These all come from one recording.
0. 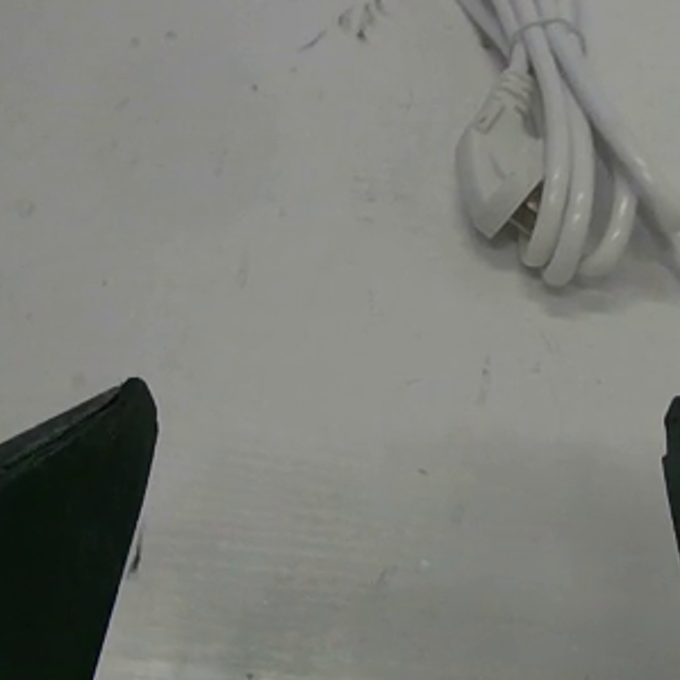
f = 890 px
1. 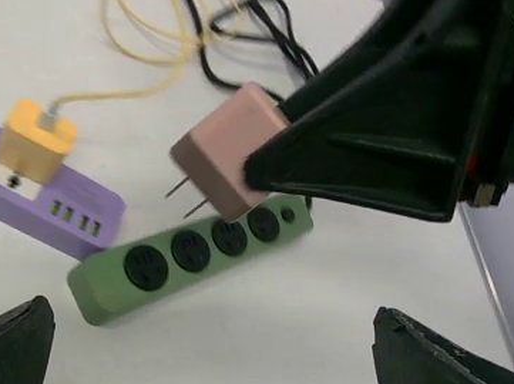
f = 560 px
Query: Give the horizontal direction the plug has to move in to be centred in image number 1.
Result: right
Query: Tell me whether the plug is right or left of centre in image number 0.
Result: right
